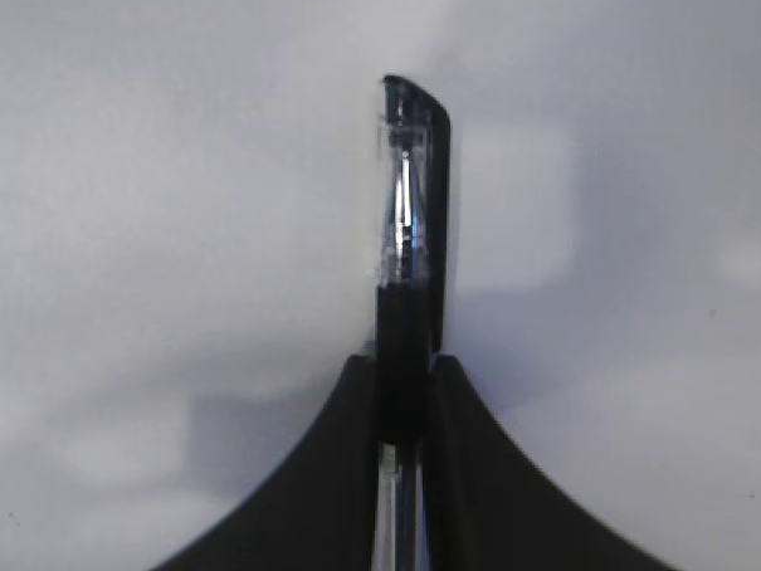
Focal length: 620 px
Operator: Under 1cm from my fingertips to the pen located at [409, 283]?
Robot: No.
